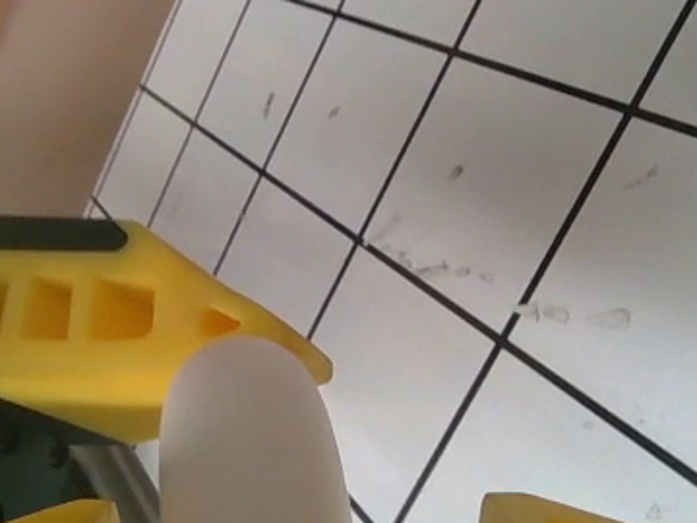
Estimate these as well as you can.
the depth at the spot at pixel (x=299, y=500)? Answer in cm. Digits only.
8.7
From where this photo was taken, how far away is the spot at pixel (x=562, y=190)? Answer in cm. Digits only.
30.7
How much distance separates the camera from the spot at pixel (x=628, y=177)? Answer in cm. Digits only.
28.9
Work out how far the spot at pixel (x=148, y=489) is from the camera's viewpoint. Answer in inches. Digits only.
18.0
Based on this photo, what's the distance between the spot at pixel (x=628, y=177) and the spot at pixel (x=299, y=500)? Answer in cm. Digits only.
23.6
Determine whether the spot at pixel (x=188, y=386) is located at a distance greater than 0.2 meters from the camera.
No
